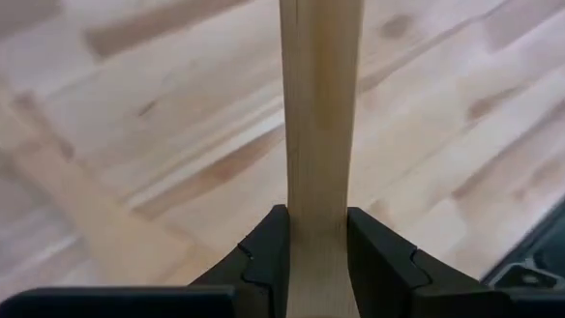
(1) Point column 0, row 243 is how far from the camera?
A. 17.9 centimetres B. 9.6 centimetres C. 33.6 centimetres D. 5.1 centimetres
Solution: A
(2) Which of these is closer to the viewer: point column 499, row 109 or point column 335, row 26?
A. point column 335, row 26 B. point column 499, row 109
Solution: A
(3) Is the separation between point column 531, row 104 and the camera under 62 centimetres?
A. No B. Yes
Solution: B
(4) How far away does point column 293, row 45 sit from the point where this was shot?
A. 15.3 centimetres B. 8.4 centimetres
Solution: B
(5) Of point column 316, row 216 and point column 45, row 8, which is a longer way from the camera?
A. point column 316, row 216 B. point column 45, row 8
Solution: B
